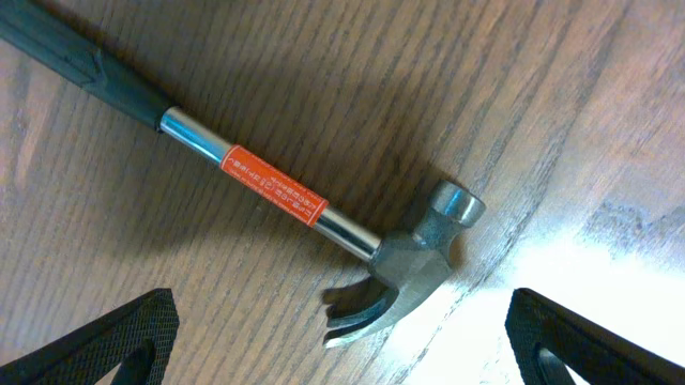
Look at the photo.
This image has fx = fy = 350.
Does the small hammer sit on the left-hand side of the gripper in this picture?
No
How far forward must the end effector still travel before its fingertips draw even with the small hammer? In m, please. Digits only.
0.015
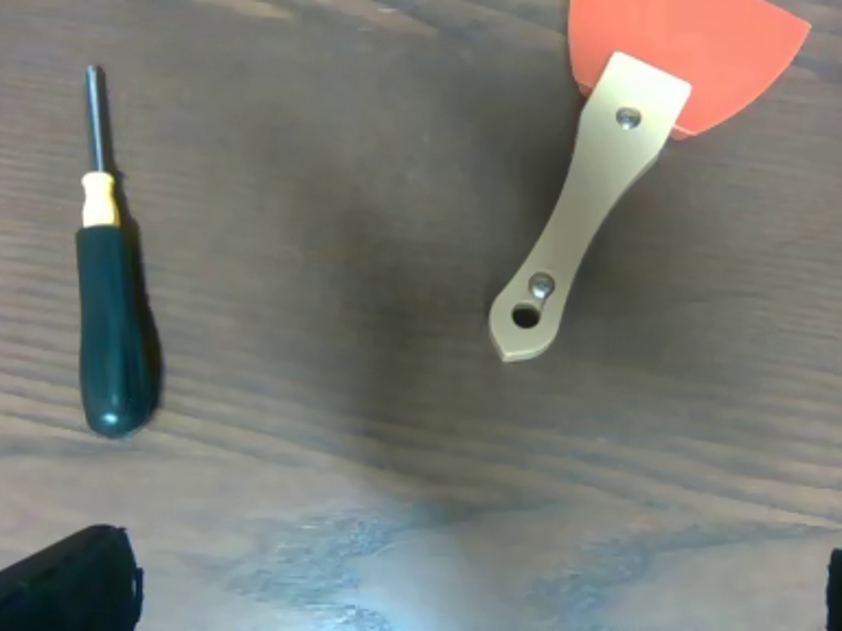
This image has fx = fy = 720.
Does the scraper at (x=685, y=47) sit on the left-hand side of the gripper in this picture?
No
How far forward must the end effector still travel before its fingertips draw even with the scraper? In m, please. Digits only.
0.235
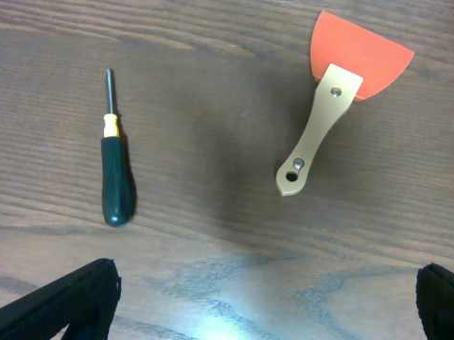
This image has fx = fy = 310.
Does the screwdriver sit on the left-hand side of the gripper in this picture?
Yes
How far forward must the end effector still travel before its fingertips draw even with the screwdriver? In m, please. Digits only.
0.150
